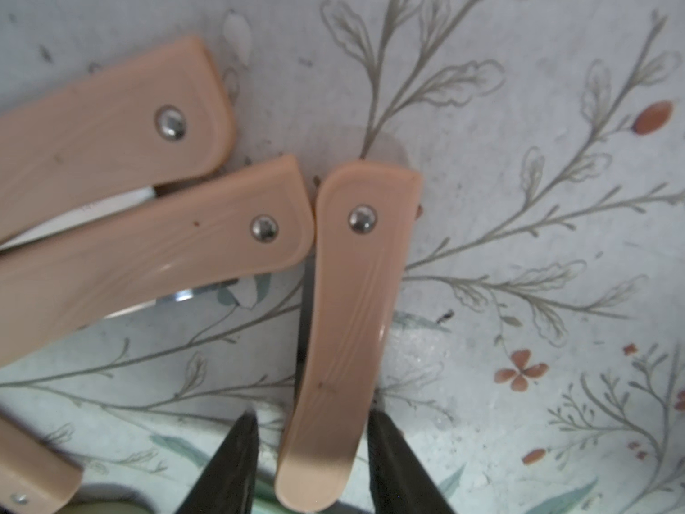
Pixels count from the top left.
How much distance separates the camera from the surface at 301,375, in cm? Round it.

8 cm.

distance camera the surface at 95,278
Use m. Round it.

0.06 m.

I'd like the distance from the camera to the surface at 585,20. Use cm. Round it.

6 cm.

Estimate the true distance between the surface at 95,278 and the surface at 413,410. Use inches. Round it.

4 in.

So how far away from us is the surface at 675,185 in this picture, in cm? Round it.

8 cm.

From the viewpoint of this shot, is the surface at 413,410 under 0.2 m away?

Yes.

